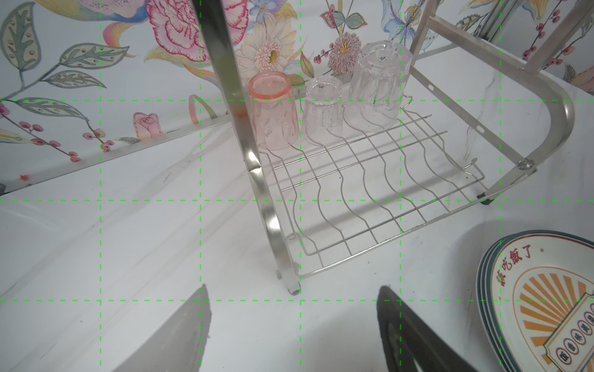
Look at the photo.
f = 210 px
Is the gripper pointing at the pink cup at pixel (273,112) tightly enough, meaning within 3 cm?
No
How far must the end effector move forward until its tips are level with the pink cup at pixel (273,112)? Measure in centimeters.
Roughly 21.1 cm
